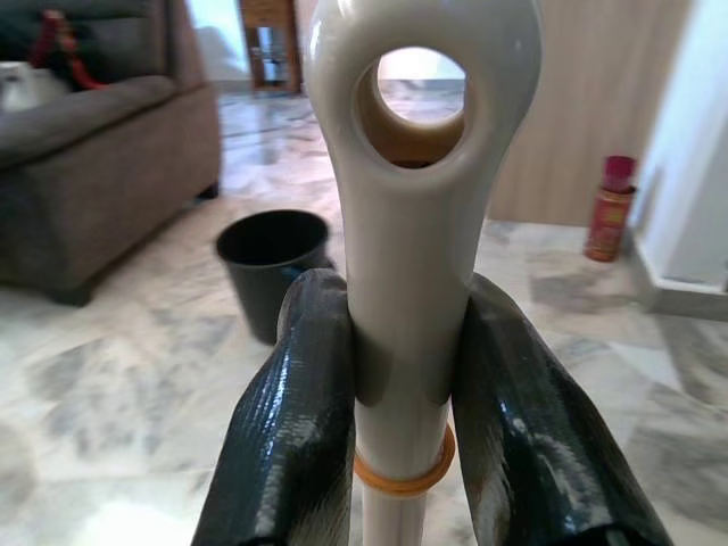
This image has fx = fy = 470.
Report the depth value at the point at (179, 427). (Unit: mm)
It's about 1006 millimetres away.
does the camera sit more than 400 millimetres from the point at (124, 469)
Yes.
Checking: how far is the point at (451, 247) from my camera right now (mm)?
Estimated at 67 millimetres.
How far back from the lens is the point at (362, 266) (mm)?
I'd say 72 millimetres.
distance from camera to the point at (539, 353) (mm)?
Depth: 70 millimetres.
I want to know how far the point at (688, 498) is from the camera. (Unit: mm)
Roughly 850 millimetres.
Need depth of the point at (129, 386) from the camera. (Unit: mm)
Approximately 1114 millimetres.
